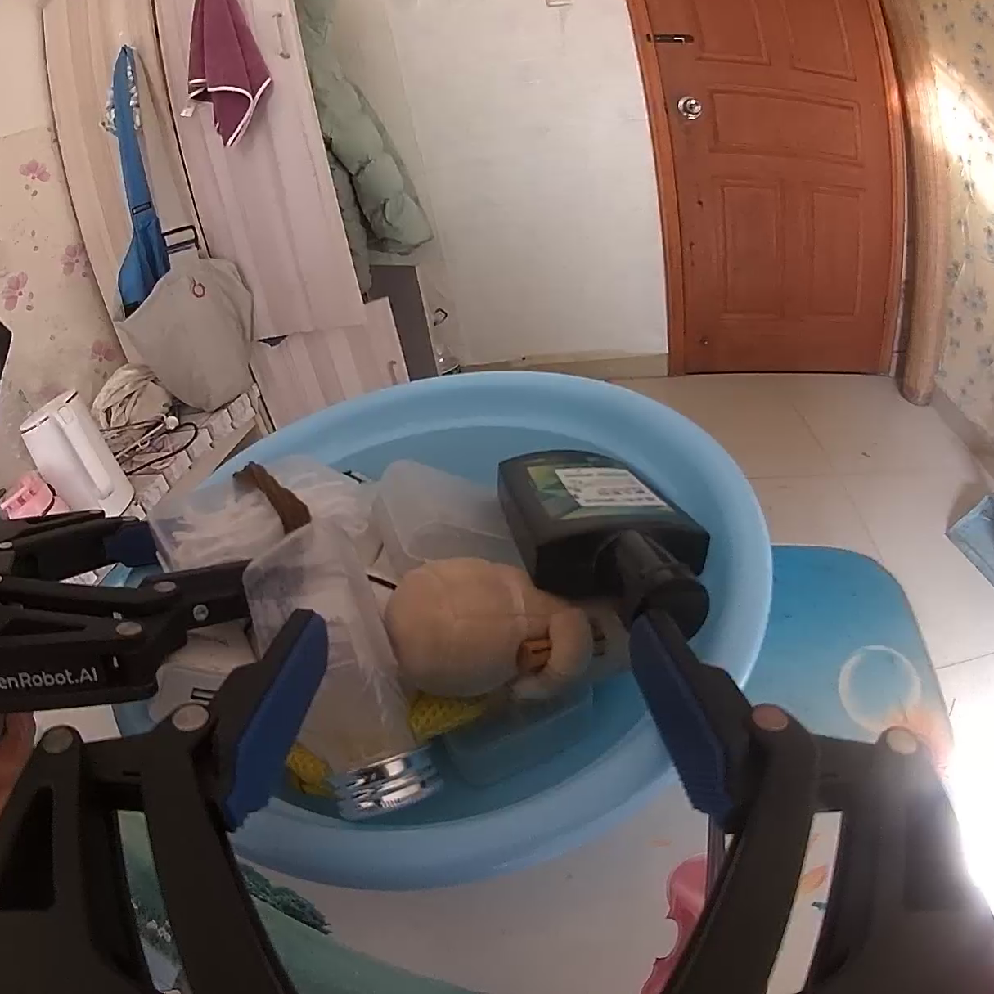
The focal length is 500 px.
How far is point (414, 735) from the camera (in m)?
0.125
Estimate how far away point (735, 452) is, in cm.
120.7
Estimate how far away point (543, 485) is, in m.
0.181
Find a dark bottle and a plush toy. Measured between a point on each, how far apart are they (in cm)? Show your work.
Dark bottle: at (591, 519), depth ≈ 15.2 cm
Plush toy: at (476, 626), depth ≈ 13.6 cm
Difference across the image ≈ 4.5 cm
Depth difference = 15.2 − 13.6 = 1.6 cm
Distance = √(difference across the image² + depth difference²) = √(4.5² + 1.6²) = 4.8 cm
